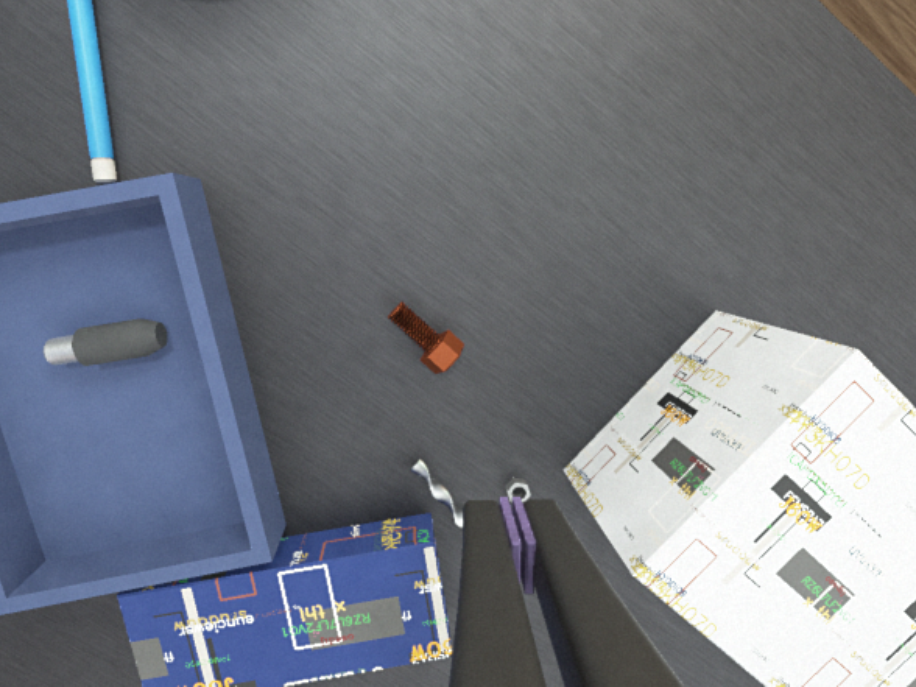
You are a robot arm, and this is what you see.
For a straight-on approach to the pen, shift the end effector 5.6 inches left and 4.5 inches up.
Measured from the fingertips, the bolt is 4.9 inches away.
Measured from the fingertips, the box at (298, 611) is 6.5 inches away.
